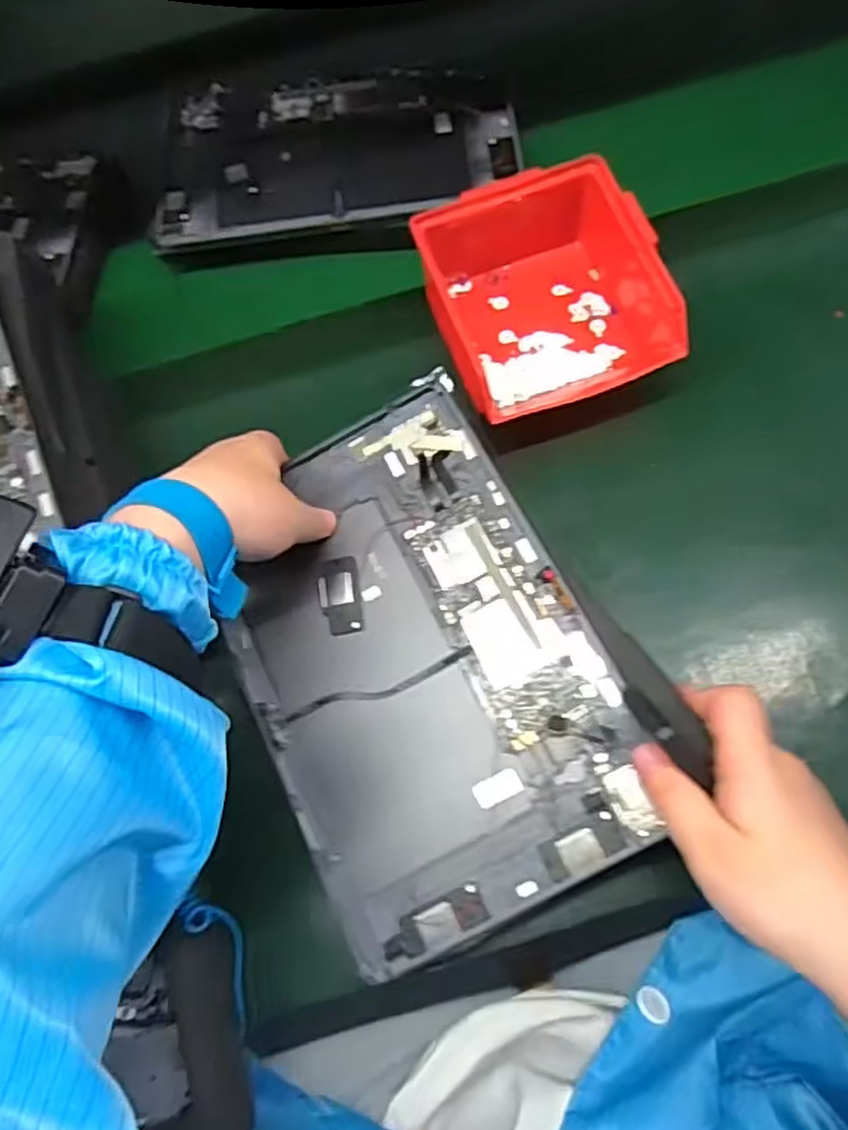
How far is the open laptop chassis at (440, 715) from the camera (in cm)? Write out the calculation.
Edges: (300, 456), (579, 886)
True span ≈ 25.6 cm
Apparent span = sqrt((579 - 300)^2 + (886 - 456)^2) = 513 px
Focal length ≈ 750 px
Distance = focal length * true span / apparent span = 750 * 25.6 / 513 = 37.4 cm
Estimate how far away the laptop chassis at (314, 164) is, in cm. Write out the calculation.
Edges: (165, 178), (521, 155)
True span ≈ 25.7 cm
Apparent span = sqrt((521 - 165)^2 + (178 - 155)^2) = 357 px
Distance = focal length * true span / apparent span = 750 * 25.7 / 357 = 54.0 cm
